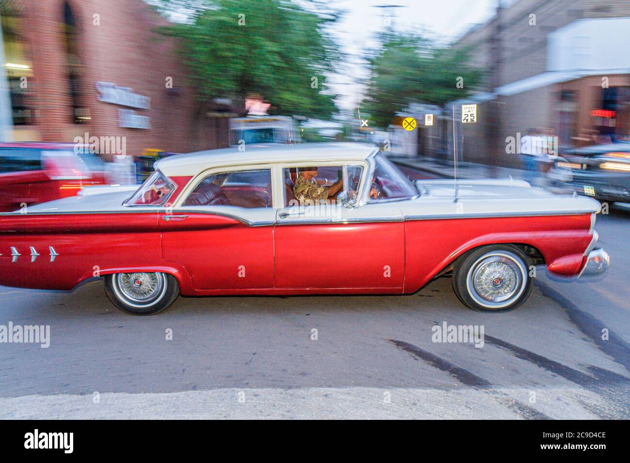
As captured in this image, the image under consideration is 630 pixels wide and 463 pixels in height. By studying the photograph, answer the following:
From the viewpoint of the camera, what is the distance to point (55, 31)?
570 inches

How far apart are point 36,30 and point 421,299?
14503 mm

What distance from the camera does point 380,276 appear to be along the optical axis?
4.33 meters

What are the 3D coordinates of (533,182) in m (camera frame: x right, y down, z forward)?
(4.98, -1.12, 11.18)

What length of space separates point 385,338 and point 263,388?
1200mm

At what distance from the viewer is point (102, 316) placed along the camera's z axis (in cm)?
476

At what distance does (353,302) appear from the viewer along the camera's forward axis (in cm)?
490

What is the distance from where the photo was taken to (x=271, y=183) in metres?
4.44

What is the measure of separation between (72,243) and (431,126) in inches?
1479

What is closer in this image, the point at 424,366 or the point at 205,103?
the point at 424,366

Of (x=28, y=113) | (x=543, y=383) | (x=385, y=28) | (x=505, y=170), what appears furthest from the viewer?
(x=385, y=28)

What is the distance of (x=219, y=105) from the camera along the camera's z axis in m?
24.0

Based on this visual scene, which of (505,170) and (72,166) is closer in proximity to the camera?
(72,166)

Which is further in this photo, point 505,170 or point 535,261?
point 505,170

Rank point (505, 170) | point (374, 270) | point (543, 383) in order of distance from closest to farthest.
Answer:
point (543, 383), point (374, 270), point (505, 170)

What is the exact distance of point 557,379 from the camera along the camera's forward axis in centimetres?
336

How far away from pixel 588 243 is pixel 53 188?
748cm

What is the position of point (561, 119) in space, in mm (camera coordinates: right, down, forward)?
(10826, -4919, 21531)

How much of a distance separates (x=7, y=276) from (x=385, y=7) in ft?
54.5

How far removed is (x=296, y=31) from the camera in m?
17.5

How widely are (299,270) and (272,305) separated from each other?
0.76 meters

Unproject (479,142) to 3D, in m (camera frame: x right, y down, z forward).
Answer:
(10.18, -5.52, 30.47)

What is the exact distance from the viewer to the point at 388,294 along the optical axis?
4.45 meters
